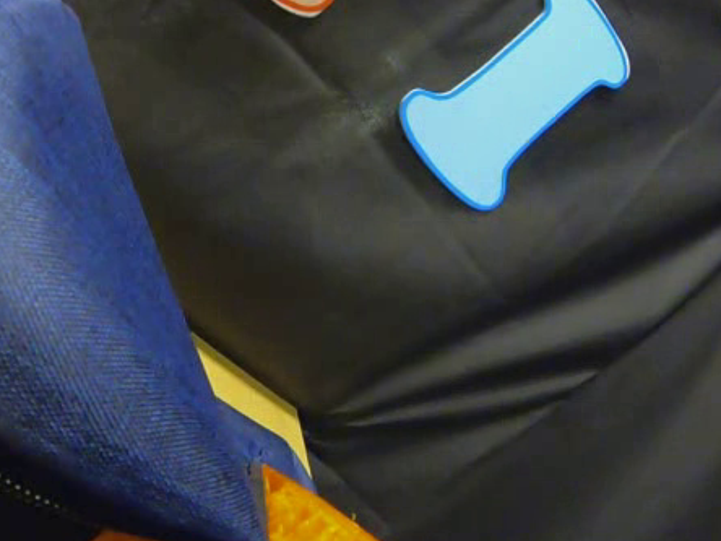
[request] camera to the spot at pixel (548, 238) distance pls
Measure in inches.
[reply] 24.0
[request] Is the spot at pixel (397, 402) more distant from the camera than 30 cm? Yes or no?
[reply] Yes
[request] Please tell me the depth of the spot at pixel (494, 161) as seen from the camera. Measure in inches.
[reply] 21.2
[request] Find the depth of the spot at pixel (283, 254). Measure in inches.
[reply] 20.8
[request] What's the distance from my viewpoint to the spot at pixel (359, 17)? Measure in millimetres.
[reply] 428
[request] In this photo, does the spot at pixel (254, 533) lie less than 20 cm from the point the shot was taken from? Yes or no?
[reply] Yes
